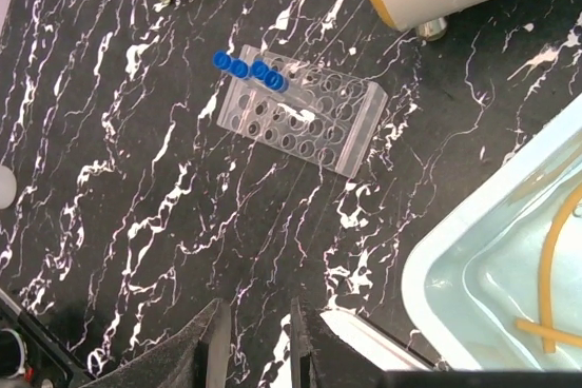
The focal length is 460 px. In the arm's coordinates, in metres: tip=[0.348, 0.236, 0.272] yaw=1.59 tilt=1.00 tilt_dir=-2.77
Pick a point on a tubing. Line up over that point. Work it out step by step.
Tubing: at (542, 329)
Spot straight below the gripper: (417, 285)
Gap right in the image ≈ 0.088 m
Gap up in the image ≈ -0.031 m
Image right, in the arm's axes = (cos(yaw), sin(yaw)) = (cos(1.59), sin(1.59)) = (-0.019, 1.000)
Image up, in the arm's axes = (-sin(yaw), cos(yaw)) = (-1.000, -0.019)
Move = gap right * image right + gap up * image up = 0.088 * (-0.019, 1.000) + (-0.031) * (-1.000, -0.019) = (0.029, 0.089) m
Target = tip + move = (0.348, 0.236) + (0.029, 0.089) = (0.377, 0.325) m
Length of the move = sqrt(0.029^2 + 0.089^2) = 0.094 m
Lined up before moving (within 0.02 m)? 0.094 >= 0.02, so no
